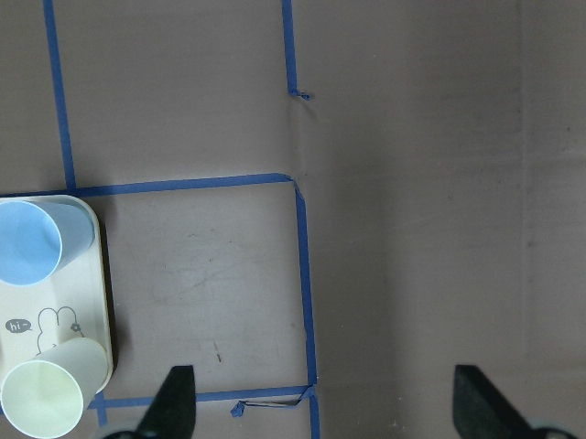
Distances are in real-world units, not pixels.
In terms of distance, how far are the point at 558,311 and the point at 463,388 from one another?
0.412 m

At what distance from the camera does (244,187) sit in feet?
1.475

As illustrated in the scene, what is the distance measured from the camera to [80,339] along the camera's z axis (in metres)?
0.460

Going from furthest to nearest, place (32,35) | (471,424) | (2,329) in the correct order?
(2,329) > (32,35) > (471,424)

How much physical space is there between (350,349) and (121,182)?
30.7 centimetres

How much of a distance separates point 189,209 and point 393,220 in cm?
21.8

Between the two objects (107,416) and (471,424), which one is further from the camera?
(107,416)

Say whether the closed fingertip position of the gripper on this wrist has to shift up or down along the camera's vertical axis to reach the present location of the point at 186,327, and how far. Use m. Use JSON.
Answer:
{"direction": "down", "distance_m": 0.060}

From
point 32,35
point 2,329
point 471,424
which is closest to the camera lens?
point 471,424

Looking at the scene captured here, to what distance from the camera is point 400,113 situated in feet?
1.450

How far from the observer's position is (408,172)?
1.474 feet

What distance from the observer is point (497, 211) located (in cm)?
45.6

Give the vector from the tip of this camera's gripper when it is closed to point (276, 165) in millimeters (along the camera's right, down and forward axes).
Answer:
(-32, -117, 287)

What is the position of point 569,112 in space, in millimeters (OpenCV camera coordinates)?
(287, -115, 444)

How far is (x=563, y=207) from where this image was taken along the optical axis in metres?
0.456

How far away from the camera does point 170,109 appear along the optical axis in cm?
43.9

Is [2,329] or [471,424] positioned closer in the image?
[471,424]

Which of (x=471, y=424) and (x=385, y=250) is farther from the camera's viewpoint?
(x=385, y=250)

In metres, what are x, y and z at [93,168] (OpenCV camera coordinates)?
(-0.212, -0.055, 0.447)

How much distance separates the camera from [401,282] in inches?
18.25

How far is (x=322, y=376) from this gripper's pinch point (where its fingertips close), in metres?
0.337

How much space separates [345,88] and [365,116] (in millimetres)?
36

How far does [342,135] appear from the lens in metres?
0.444

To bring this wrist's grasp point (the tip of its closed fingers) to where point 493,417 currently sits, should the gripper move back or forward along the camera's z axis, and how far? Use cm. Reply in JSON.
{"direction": "back", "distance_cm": 4.3}

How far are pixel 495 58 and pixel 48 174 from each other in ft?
1.581

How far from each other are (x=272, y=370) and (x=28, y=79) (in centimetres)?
40.2

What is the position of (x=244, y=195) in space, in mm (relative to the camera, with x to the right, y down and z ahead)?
(-54, -28, 450)
